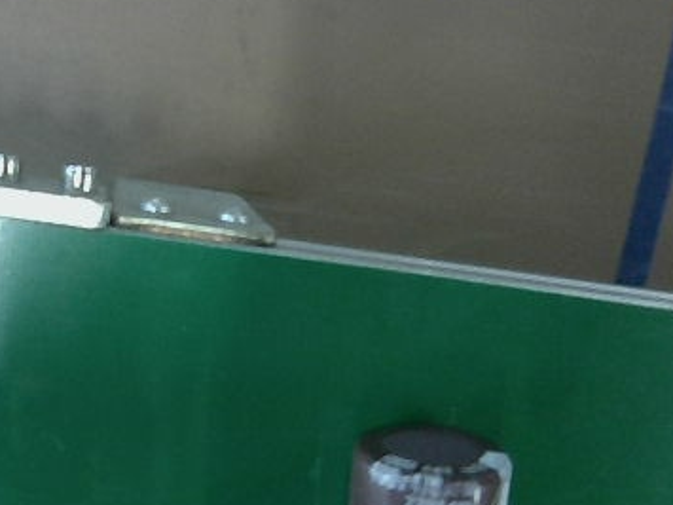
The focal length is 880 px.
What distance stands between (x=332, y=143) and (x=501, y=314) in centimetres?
7.9

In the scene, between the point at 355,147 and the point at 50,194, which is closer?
the point at 50,194

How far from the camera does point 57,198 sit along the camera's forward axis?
0.161 metres

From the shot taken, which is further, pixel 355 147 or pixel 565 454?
pixel 355 147

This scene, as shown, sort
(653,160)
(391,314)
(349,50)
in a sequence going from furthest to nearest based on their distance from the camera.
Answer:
1. (653,160)
2. (349,50)
3. (391,314)

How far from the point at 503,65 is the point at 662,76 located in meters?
0.047

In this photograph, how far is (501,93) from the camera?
0.252m

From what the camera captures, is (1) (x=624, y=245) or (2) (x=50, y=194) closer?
(2) (x=50, y=194)

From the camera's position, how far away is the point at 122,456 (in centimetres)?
17.4

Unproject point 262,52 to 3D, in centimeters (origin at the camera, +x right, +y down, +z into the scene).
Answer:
(-2.0, -5.3, 23.5)

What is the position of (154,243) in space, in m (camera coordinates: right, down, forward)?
(-0.035, -0.002, 0.169)

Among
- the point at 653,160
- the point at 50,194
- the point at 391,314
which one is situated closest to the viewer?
the point at 50,194

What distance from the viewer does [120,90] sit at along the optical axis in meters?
0.229

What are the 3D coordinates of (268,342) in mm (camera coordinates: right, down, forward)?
(-14, 18, 177)

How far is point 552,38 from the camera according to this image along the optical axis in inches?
9.93

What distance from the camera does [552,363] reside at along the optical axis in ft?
0.633

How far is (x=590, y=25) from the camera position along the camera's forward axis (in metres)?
0.254

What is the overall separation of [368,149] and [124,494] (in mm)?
118

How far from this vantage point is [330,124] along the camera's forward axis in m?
0.243

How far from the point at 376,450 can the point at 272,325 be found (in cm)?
3.3

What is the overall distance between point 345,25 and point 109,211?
10.1cm

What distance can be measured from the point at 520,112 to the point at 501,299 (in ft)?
0.276

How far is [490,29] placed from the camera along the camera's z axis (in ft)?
0.814
